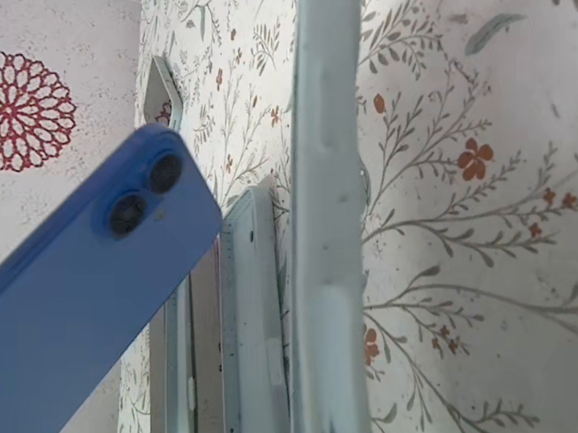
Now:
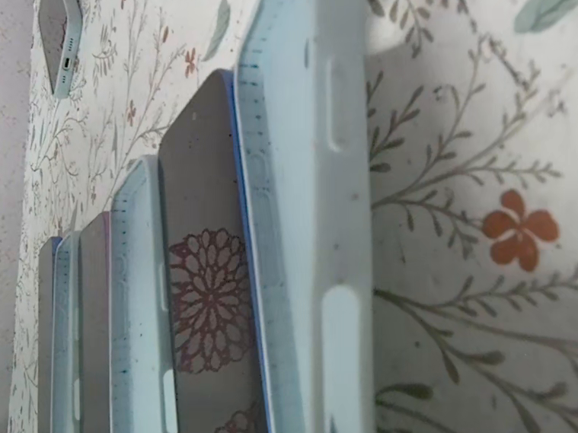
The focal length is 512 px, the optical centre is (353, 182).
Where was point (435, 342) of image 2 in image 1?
[439, 238]
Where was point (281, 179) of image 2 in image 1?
hidden
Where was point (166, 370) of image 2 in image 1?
[270, 338]
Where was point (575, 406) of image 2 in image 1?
[507, 241]
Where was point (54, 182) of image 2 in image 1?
hidden
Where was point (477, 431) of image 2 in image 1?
[464, 278]
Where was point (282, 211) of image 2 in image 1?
hidden
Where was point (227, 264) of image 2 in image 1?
hidden
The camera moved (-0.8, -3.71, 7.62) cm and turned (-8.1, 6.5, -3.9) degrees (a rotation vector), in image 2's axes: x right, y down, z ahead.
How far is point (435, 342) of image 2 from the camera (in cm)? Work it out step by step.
Same point in image 1: (439, 238)
Lens distortion: small, but non-square pixels can throw off triangulation
Estimated depth ≈ 10.6 cm
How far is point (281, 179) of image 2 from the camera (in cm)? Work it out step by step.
Same point in image 1: hidden, so can't triangulate
Estimated depth ≈ 15.1 cm
